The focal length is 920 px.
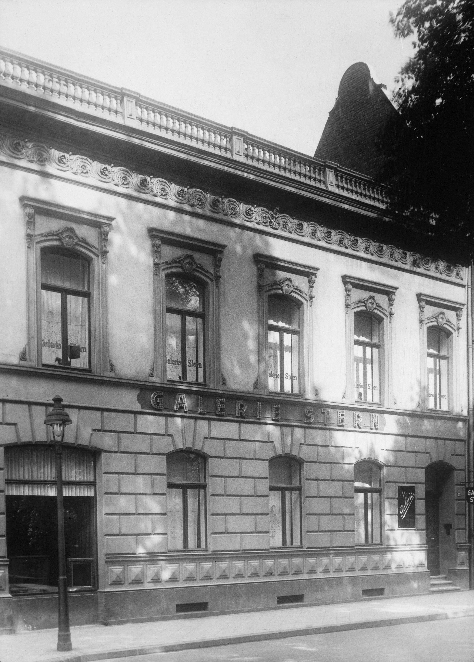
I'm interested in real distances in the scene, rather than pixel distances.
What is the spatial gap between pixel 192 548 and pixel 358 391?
22.6 ft

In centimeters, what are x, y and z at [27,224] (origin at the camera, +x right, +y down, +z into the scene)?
(-406, -206, 1773)

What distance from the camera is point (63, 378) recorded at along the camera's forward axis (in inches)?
703

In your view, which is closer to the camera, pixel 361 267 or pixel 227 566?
pixel 227 566

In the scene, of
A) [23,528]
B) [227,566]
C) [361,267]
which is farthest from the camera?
[361,267]

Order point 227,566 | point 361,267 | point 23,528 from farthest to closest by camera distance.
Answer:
point 361,267
point 227,566
point 23,528

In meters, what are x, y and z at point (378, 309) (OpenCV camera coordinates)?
(3.87, -0.60, 25.03)

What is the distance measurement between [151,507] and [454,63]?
11.1m

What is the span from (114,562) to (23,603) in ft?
6.97

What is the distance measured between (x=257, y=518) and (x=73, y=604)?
16.8 ft

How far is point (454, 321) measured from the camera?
90.1ft

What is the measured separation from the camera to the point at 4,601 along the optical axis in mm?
16266

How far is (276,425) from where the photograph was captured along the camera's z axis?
21844 mm

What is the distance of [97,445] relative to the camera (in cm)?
1831

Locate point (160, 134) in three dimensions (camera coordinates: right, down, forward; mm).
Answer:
(-1669, -4288, 19969)

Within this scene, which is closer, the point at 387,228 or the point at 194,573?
the point at 194,573

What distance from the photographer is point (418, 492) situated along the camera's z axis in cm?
2550

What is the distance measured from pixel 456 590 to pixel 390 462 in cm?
454

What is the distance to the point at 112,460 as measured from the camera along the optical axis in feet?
60.9

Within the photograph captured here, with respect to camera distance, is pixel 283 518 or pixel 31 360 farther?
pixel 283 518

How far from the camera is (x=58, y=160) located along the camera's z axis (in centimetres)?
1838

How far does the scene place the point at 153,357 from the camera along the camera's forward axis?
1953 cm

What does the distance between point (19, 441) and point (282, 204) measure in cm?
934
